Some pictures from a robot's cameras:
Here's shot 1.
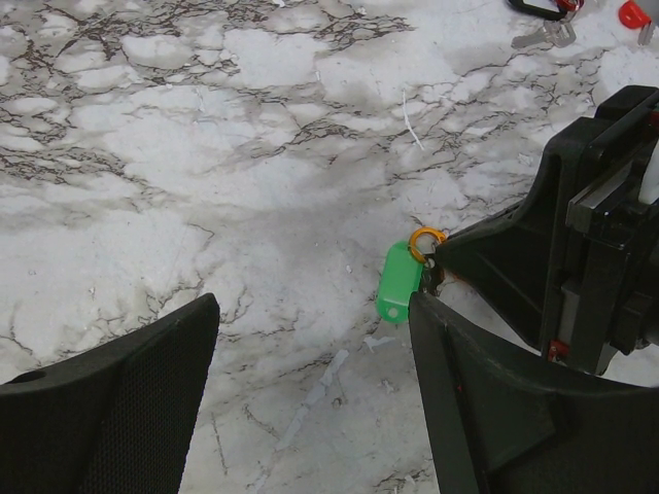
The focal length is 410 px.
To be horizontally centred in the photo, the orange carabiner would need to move left.
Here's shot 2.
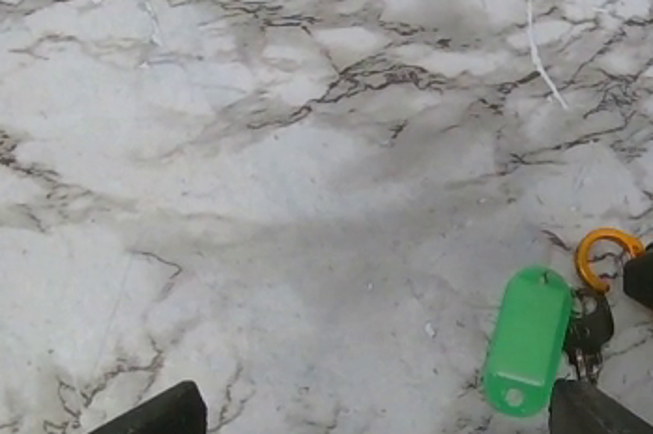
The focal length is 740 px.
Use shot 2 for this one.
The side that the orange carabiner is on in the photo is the right.
